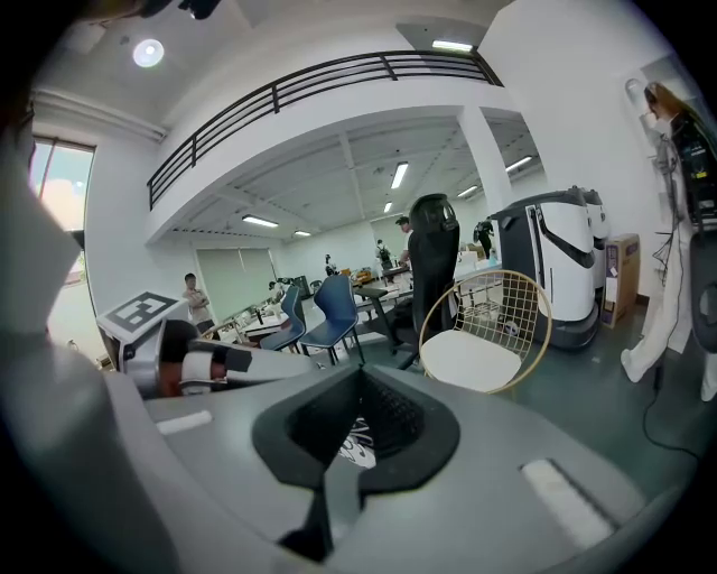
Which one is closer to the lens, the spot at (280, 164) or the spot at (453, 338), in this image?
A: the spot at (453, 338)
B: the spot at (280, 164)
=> A
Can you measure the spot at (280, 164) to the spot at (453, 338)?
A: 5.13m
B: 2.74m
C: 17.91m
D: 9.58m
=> B
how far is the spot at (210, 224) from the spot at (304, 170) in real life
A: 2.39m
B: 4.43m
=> A
